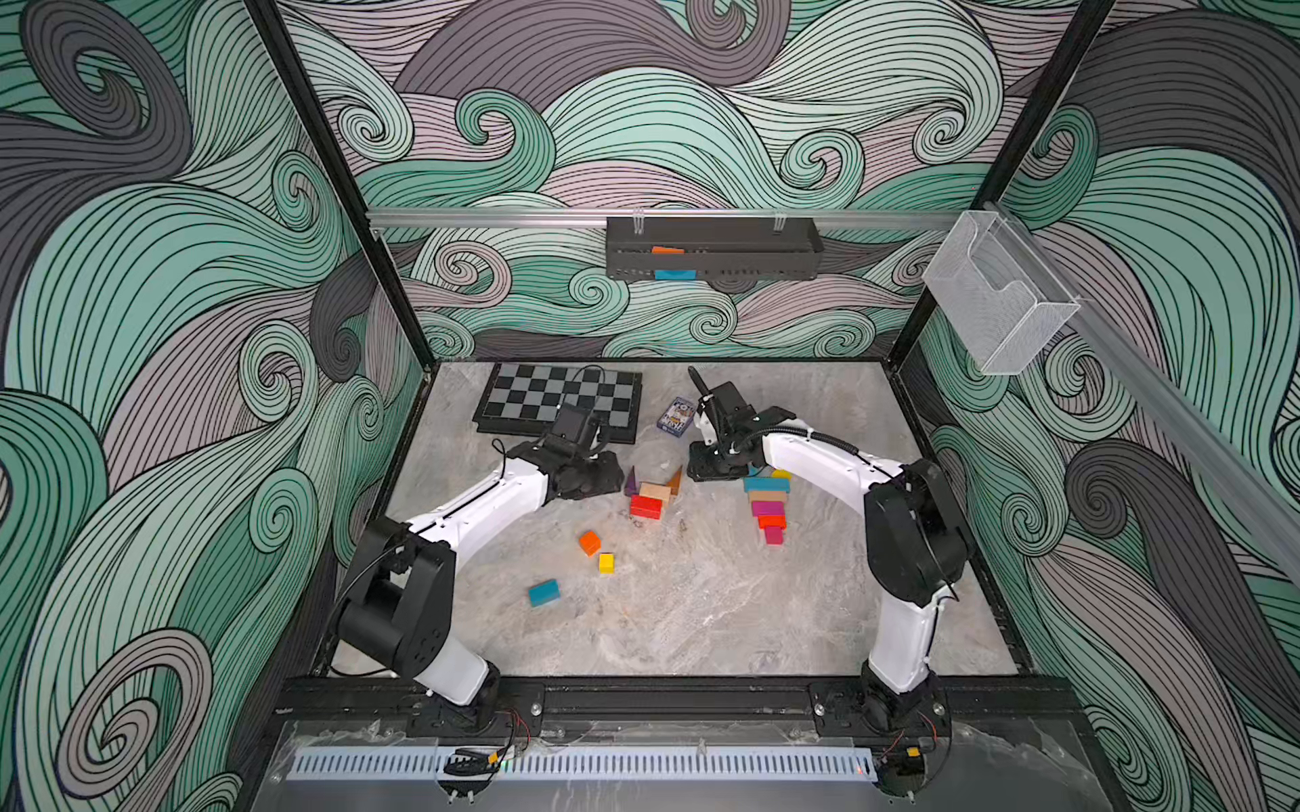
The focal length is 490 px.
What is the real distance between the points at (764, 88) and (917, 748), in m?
1.05
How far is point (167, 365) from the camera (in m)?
0.59
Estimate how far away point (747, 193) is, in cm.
95.2
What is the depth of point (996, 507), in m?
0.94
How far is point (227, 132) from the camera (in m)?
0.67
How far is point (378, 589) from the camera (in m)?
0.48
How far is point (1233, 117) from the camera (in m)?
0.57
